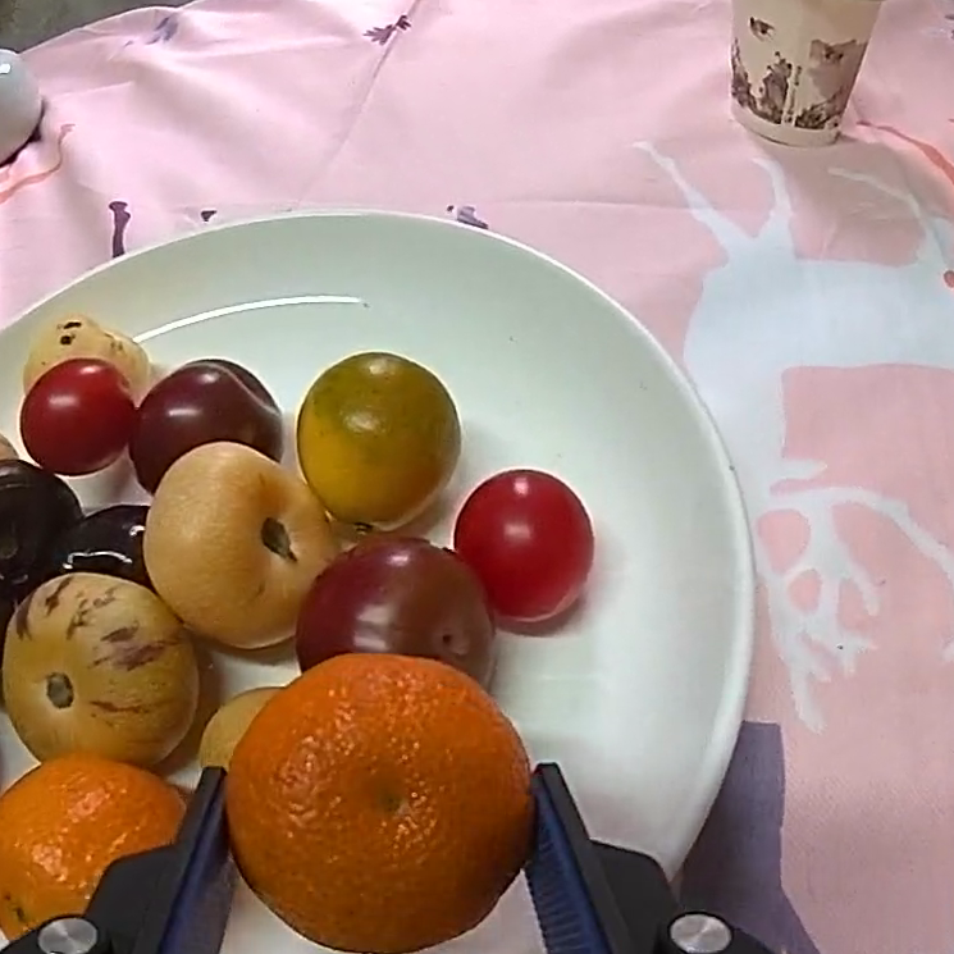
Measured from the camera, the farther of the white plate and the paper cup is the paper cup.
The orange seen at x=379, y=789 is at a depth of 4 inches.
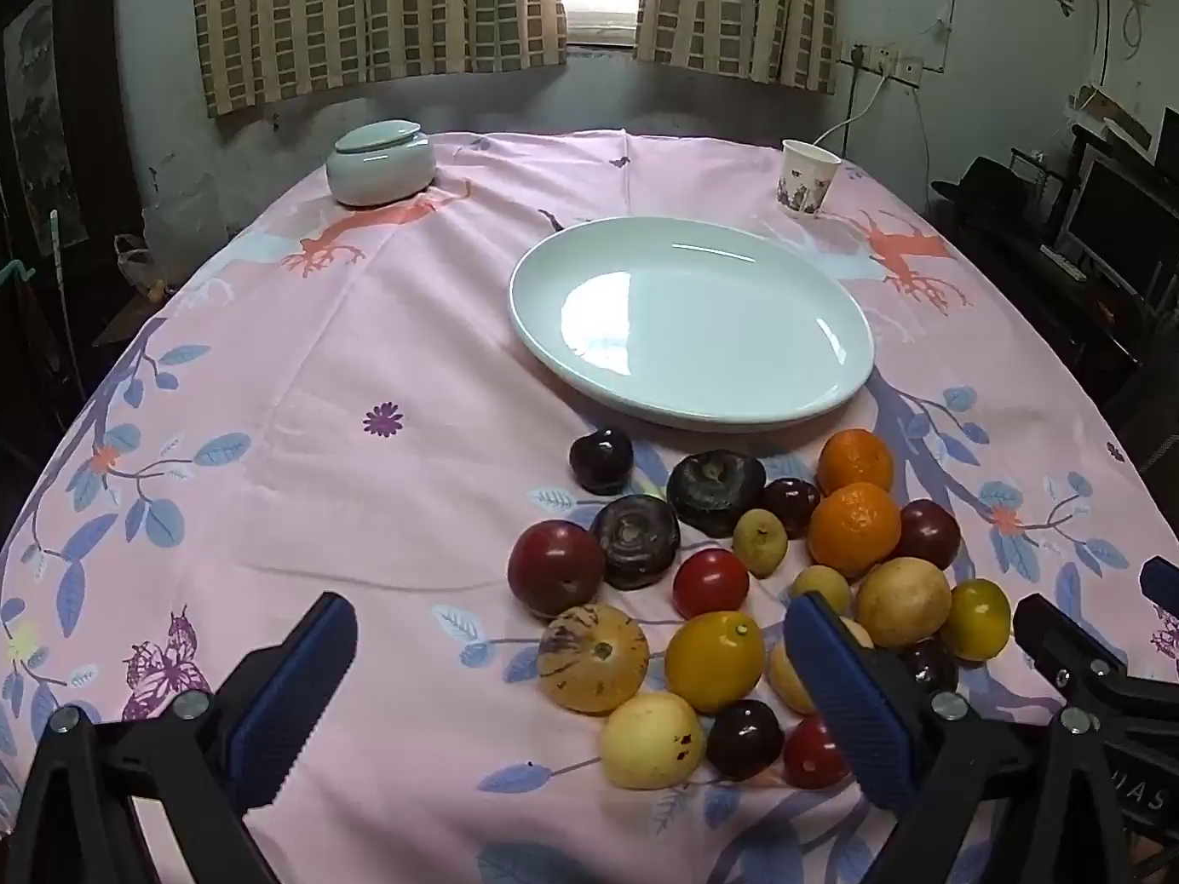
Measured from the camera, the farther of the dark fruit seen at x=712, y=486 and the white bowl seen at x=381, y=163 is the white bowl.
The white oval plate is at a depth of 14 inches.
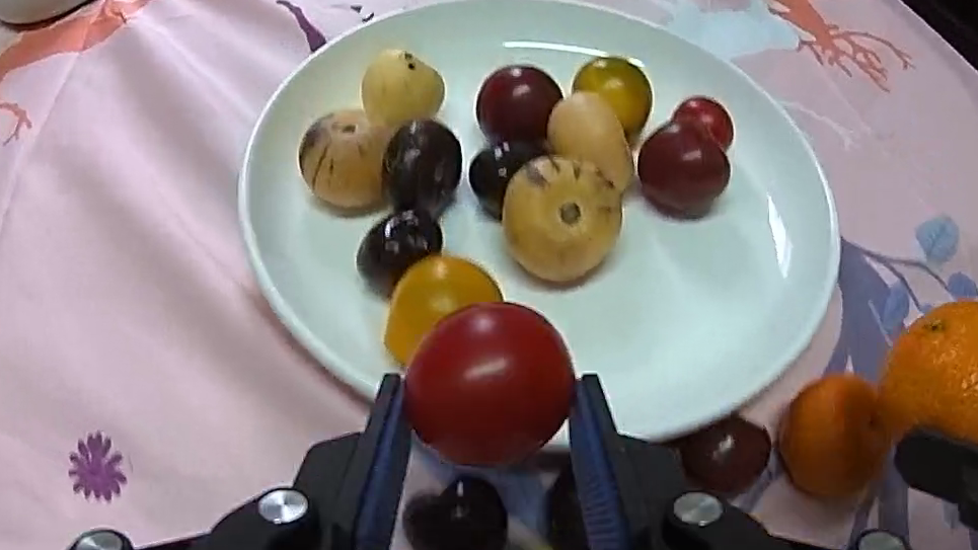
Measured from the camera, the farther of the white oval plate and the red tomato seen at x=490, y=382 is the white oval plate.
